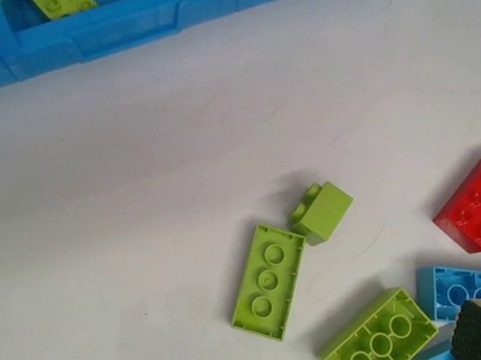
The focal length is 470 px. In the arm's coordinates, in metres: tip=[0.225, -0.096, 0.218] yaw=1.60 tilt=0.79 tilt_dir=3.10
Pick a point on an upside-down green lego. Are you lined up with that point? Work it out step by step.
Upside-down green lego: pixel (269, 280)
Going straight down, the gripper lands at: (195, 319)
Error right in the picture ≈ 0.045 m
Error up in the picture ≈ 0.022 m
Picture right, in the arm's axes = (cos(yaw), sin(yaw)) = (cos(1.60), sin(1.60)) = (-0.029, 1.000)
Picture up, in the arm's axes = (-sin(yaw), cos(yaw)) = (-1.000, -0.029)
Move = error right · picture right + error up · picture up = 0.045 · (-0.029, 1.000) + 0.022 · (-1.000, -0.029) = (-0.023, 0.044) m
New position = tip + move = (0.225, -0.096) + (-0.023, 0.044) = (0.202, -0.052) m
Distance to move = √((-0.023)² + 0.044²) = 0.050 m
Lined up (within 0.02 m)? 0.050 ≥ 0.02, so no
